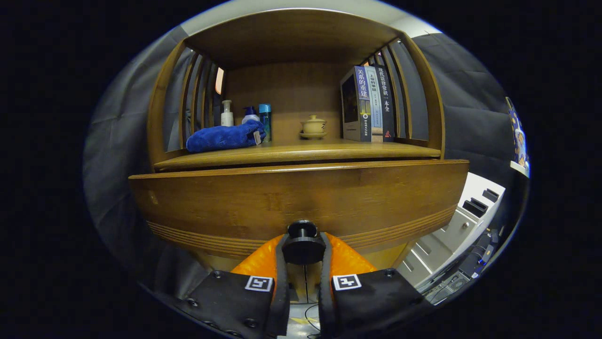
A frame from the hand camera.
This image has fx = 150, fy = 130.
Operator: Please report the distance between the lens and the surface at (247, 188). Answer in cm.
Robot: 13.8 centimetres
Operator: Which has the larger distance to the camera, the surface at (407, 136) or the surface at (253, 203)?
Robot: the surface at (407, 136)
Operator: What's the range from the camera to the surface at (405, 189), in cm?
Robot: 14.8 centimetres
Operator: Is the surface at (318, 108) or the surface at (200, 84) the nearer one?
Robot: the surface at (200, 84)
